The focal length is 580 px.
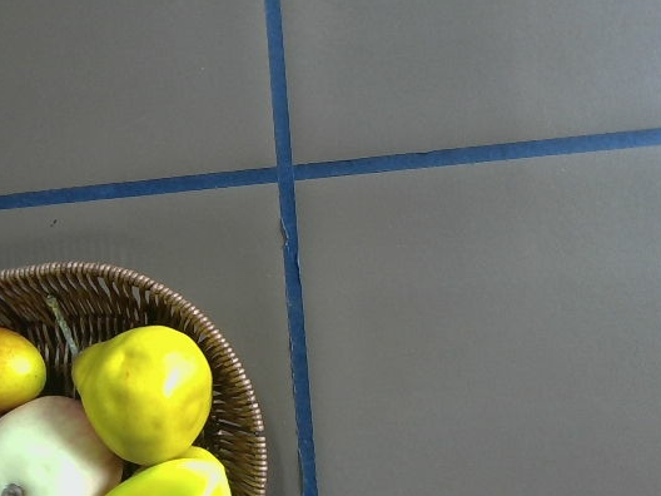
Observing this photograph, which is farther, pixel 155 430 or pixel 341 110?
pixel 341 110

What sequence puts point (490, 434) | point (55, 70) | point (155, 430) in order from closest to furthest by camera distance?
point (155, 430) < point (490, 434) < point (55, 70)

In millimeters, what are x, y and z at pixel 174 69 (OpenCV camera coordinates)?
(-103, -118, 383)

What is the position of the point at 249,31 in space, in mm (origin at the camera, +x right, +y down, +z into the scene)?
(-53, -142, 380)

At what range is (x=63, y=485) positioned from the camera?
30.3 centimetres

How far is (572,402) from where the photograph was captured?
359mm

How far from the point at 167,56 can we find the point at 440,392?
282mm

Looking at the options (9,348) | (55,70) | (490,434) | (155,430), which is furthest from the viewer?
(55,70)

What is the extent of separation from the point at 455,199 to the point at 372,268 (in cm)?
6.8

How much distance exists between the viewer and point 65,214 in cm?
38.6

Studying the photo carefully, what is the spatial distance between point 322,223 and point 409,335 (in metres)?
0.09

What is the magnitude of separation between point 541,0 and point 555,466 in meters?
0.29

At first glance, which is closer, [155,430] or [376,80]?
[155,430]

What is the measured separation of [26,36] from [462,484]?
412 millimetres

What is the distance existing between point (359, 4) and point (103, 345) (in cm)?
26.4

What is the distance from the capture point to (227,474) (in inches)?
13.64

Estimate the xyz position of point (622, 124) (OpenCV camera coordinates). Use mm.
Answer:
(179, -76, 361)

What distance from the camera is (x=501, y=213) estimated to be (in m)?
0.36

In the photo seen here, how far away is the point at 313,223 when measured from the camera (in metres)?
0.37

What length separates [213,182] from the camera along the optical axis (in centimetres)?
37.9

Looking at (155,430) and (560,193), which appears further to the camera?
(560,193)

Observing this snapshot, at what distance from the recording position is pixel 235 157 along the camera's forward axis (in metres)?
0.38

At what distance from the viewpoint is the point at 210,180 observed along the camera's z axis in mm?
379
